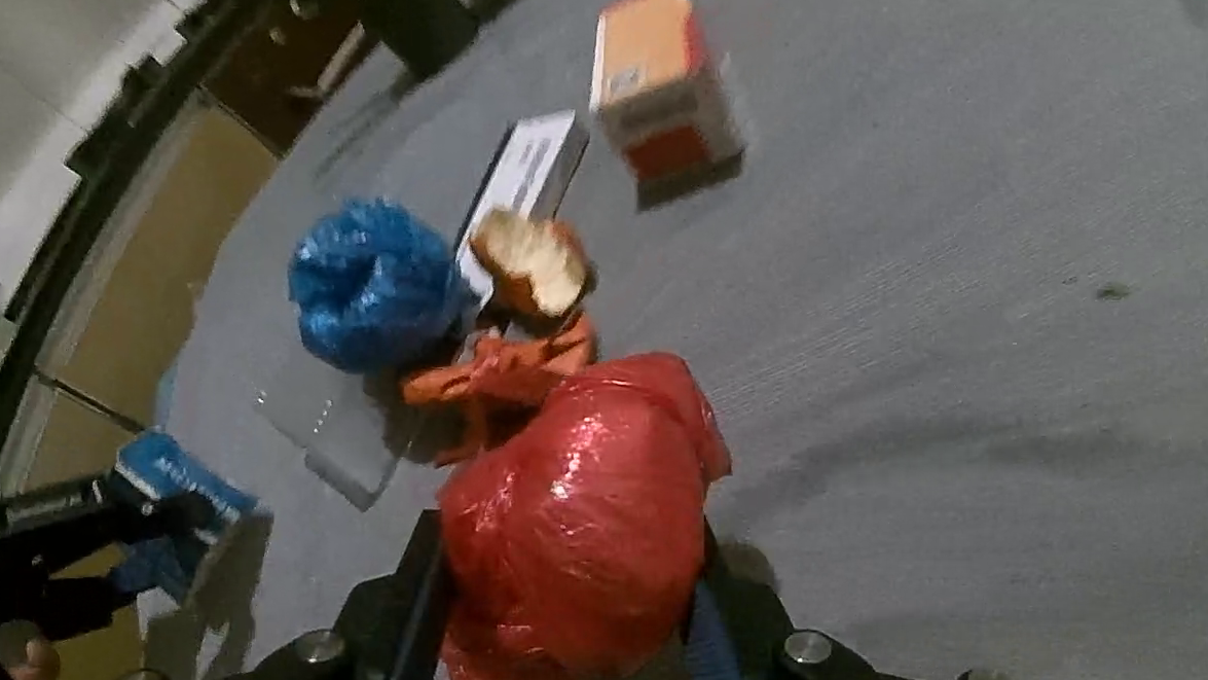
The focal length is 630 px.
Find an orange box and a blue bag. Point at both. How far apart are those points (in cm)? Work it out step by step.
Orange box: pixel (660, 106), depth ~ 21.9 cm
Blue bag: pixel (375, 282), depth ~ 22.4 cm
Gap in the image plane ~ 12.3 cm
Depth gap = 22.4 - 21.9 = 0.5 cm
Distance = sqrt(gap in the image plane**2 + depth gap**2) = sqrt(12.3**2 + 0.5**2) = 12.3 cm
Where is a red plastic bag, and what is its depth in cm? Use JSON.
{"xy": [575, 528], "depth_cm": 10.1}
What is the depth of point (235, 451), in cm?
36.8
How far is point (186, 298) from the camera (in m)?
0.65
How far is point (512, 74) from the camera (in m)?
0.39
